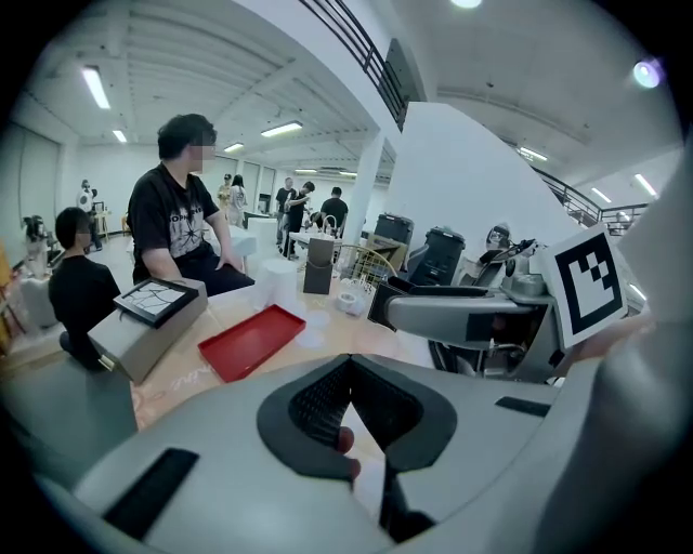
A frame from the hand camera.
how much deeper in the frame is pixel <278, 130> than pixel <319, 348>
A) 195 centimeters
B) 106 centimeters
A
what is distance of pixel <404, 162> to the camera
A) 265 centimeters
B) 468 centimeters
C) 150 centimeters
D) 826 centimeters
A
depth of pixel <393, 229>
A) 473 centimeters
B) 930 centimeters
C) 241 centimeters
C
